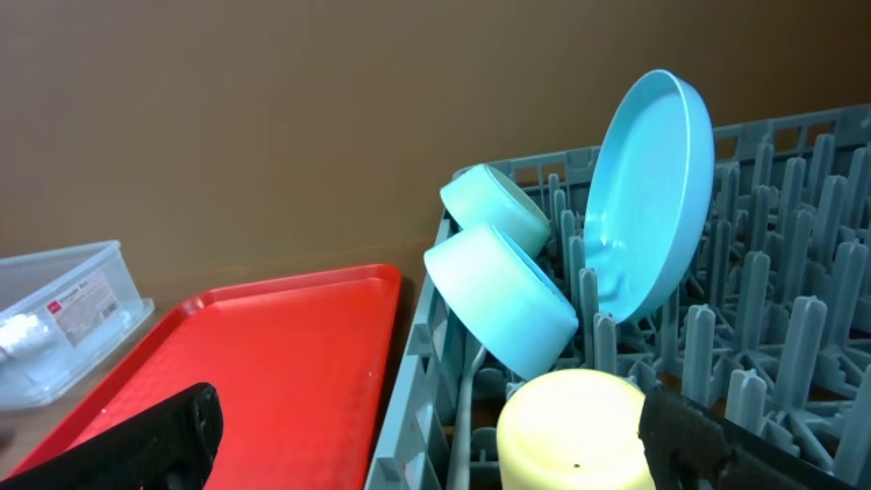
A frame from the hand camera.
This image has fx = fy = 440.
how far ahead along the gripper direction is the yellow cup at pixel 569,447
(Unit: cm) 3.6 cm
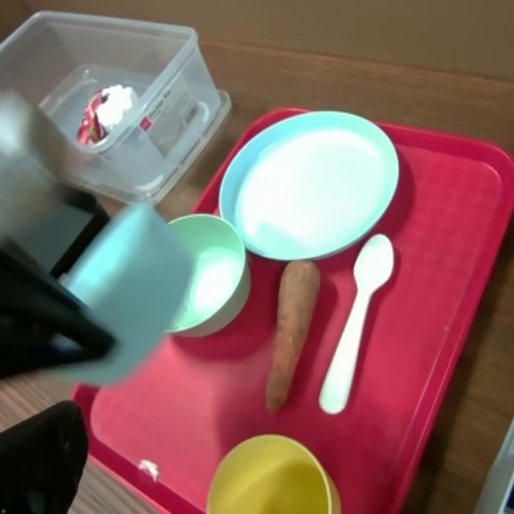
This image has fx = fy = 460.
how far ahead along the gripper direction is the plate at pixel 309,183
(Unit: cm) 40.1 cm
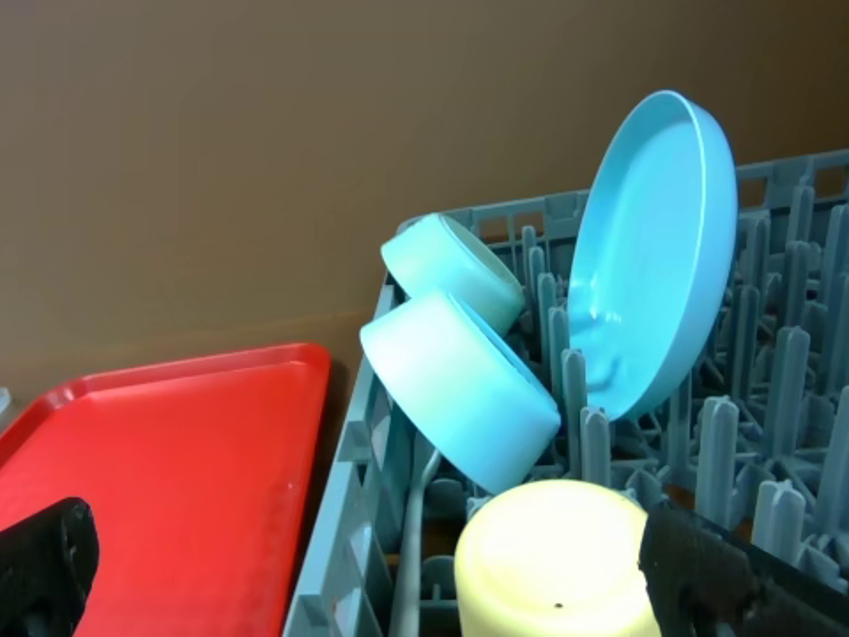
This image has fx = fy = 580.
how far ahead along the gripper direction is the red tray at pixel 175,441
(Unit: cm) 31.1 cm
